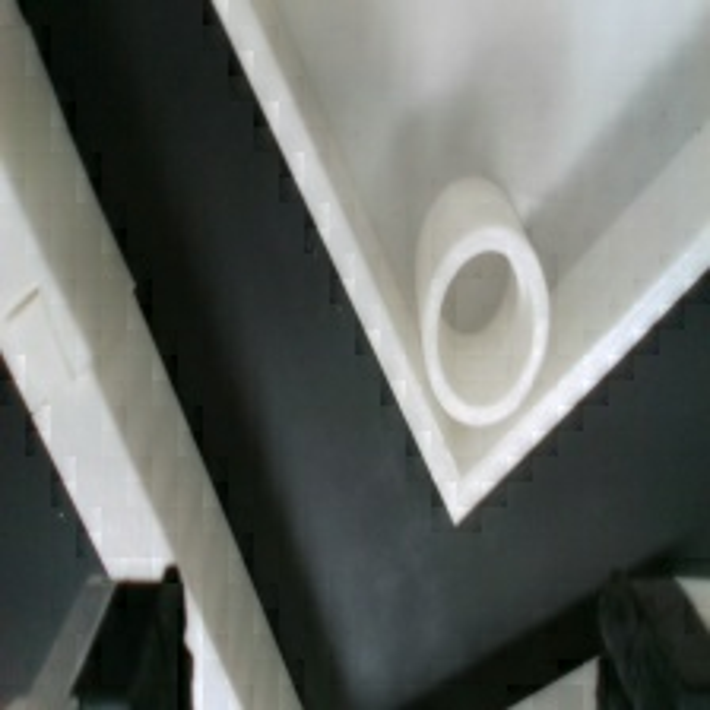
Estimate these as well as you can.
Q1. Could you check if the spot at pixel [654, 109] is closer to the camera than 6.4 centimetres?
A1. No.

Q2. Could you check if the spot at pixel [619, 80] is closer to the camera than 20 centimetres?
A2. Yes.

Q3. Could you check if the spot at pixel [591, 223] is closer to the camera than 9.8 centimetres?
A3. No.

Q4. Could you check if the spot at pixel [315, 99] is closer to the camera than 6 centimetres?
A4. No.

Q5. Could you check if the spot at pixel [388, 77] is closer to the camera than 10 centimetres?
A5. No.

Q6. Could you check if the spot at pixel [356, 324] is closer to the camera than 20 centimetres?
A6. Yes.

